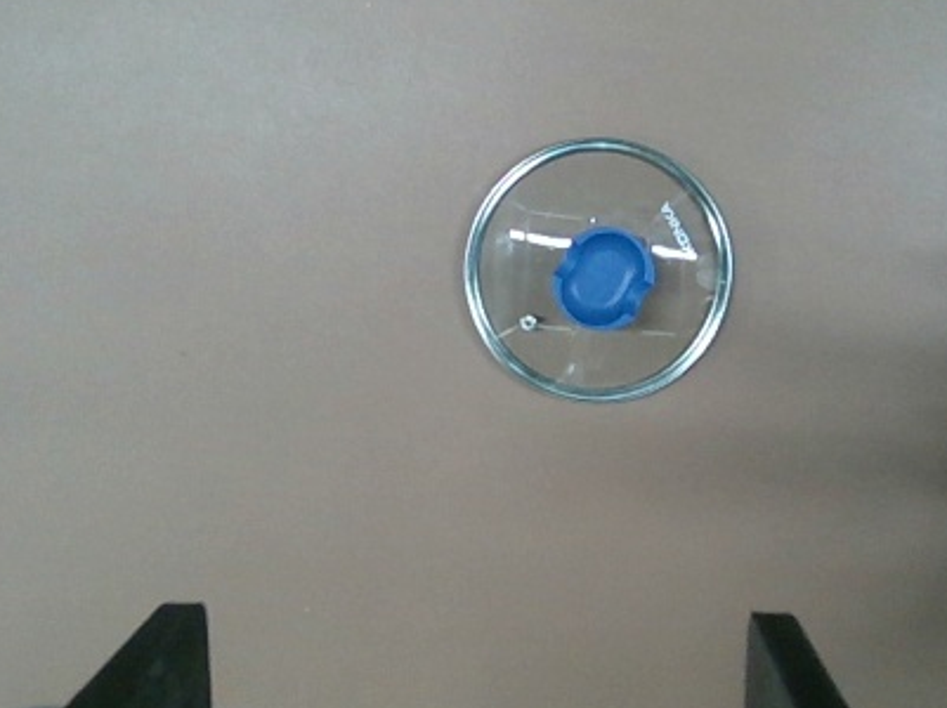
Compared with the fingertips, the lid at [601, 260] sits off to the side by 4.8 centimeters right.
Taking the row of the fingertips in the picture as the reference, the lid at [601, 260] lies above it.
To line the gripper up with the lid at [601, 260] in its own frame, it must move 6.3 centimeters up.
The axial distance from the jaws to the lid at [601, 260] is 38.7 centimeters.
